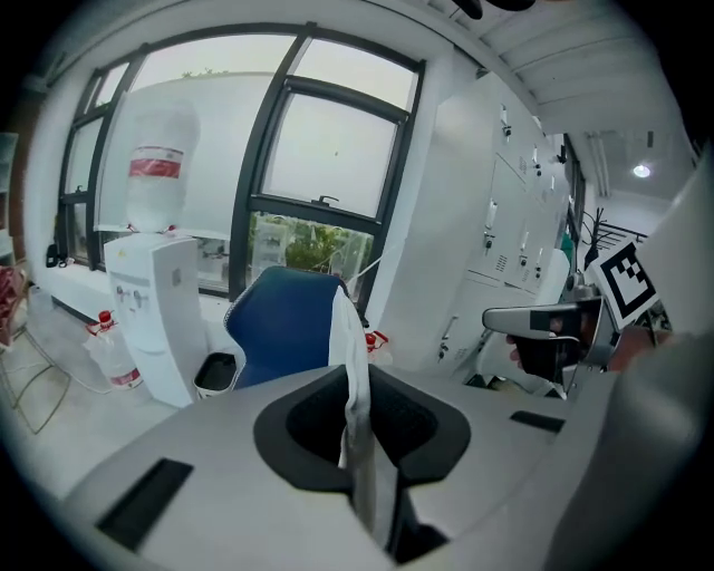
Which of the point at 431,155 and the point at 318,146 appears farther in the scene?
the point at 318,146

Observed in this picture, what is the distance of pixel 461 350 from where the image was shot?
714 millimetres

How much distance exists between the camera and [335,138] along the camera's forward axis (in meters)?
0.922

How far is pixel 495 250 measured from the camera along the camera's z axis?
22.15 inches

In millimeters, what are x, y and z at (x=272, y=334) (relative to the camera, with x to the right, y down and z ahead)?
(-286, 186, 536)

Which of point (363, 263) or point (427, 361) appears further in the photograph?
point (363, 263)

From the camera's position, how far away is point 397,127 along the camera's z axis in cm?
96.8

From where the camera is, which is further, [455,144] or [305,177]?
[305,177]

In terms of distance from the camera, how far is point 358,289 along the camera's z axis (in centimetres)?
136.1

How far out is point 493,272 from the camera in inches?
23.55

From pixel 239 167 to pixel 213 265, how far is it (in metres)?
0.705

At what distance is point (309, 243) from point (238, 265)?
1.658ft

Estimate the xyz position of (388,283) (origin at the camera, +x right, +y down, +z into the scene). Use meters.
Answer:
(0.208, 0.023, 1.048)

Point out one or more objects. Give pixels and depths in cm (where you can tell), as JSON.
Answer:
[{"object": "chair", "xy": [283, 329], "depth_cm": 54.3}, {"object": "cushion", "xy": [350, 367]}]

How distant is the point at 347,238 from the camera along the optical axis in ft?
3.994

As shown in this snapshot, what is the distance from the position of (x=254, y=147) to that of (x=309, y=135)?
356 mm

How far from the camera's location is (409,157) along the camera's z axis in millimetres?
980

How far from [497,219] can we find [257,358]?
3.476 feet
